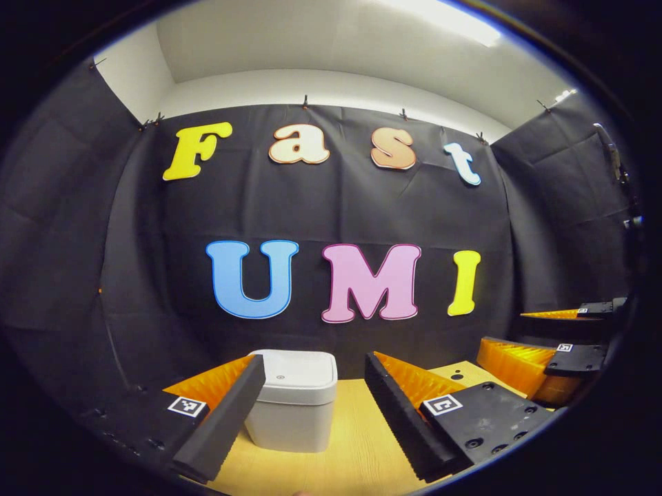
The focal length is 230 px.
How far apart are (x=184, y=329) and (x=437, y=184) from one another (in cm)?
125.1

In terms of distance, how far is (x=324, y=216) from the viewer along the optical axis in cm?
76.7

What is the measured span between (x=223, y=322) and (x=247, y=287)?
19.5 cm

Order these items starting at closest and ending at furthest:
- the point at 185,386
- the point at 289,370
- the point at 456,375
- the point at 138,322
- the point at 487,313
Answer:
1. the point at 185,386
2. the point at 289,370
3. the point at 138,322
4. the point at 456,375
5. the point at 487,313

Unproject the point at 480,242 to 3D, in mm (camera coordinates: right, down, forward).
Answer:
(681, -33, 833)

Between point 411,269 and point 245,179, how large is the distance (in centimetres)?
72.1

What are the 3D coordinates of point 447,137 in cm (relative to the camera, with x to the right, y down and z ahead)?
(63.0, -66.6, 91.2)

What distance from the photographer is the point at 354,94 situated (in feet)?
2.995

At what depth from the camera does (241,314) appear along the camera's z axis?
0.701 m

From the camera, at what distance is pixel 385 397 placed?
88 millimetres

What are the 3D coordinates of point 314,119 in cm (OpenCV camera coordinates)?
(-6.0, -65.4, 83.1)

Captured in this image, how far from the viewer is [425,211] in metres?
0.820

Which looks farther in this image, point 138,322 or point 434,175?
point 434,175

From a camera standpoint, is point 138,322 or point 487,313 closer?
point 138,322

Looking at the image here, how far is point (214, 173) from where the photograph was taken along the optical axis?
0.720m

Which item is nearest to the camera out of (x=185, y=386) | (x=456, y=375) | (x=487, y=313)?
(x=185, y=386)

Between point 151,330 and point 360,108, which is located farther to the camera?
point 360,108

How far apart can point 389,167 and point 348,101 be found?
0.494 meters

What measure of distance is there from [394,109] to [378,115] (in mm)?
170

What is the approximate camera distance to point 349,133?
837mm

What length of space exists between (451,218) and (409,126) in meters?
0.565

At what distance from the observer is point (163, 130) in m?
0.691

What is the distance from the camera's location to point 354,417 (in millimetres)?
479
